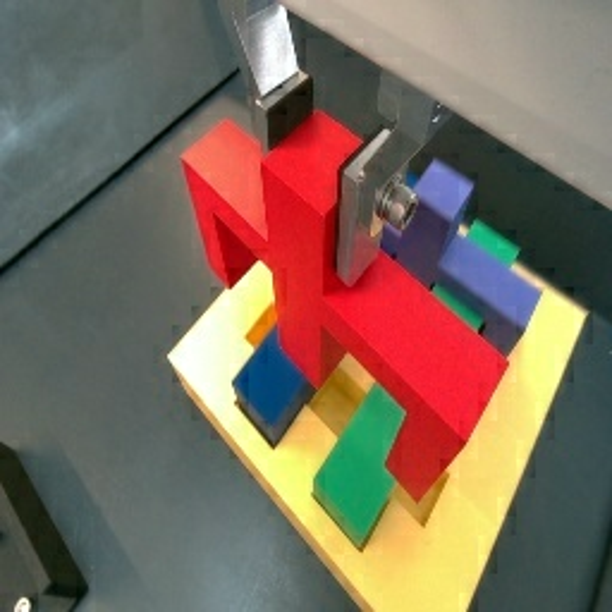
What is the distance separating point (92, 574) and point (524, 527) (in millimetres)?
321

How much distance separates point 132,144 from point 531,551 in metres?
0.499

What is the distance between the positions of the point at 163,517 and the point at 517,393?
27.1 centimetres

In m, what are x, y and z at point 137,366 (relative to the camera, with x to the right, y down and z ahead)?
(-0.148, 0.042, 0.341)

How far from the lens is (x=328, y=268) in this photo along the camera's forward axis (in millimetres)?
140

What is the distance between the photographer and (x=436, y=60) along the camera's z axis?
2.76 inches

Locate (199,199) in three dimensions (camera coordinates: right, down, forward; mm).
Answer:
(-53, -42, 198)

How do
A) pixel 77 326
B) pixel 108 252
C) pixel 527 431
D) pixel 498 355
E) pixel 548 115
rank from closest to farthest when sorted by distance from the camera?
pixel 548 115 < pixel 498 355 < pixel 527 431 < pixel 77 326 < pixel 108 252

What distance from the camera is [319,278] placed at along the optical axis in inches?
5.61

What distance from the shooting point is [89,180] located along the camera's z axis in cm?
42.6

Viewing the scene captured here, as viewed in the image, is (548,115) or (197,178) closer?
(548,115)

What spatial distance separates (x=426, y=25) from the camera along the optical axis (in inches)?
2.69

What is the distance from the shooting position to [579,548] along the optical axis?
0.268 m

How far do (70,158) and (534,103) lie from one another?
0.474m

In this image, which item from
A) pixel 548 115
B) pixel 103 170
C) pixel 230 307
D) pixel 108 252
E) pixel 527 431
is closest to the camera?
pixel 548 115

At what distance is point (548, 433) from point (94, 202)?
0.490m

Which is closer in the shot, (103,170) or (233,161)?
(233,161)

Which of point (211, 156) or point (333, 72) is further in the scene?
point (333, 72)

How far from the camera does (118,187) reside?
439mm

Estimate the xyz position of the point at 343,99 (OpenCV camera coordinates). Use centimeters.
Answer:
(5.6, -19.9, 47.7)

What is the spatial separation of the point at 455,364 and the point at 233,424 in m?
0.167

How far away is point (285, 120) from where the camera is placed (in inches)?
5.36

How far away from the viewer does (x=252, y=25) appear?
0.389 feet
